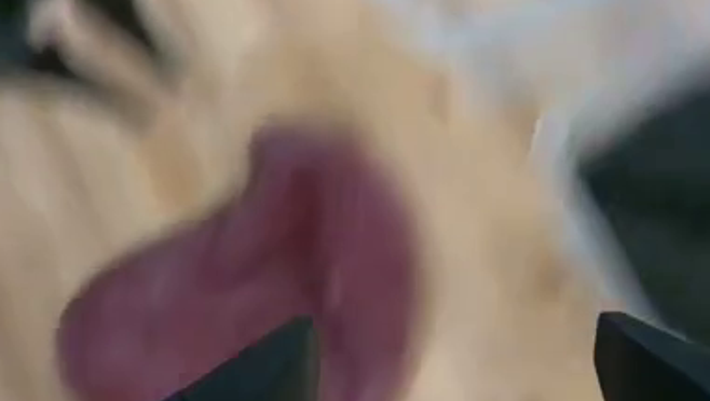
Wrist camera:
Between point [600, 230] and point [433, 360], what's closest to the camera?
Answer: point [600, 230]
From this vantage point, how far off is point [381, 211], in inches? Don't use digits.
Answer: sixteen inches
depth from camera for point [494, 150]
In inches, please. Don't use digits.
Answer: fifteen inches
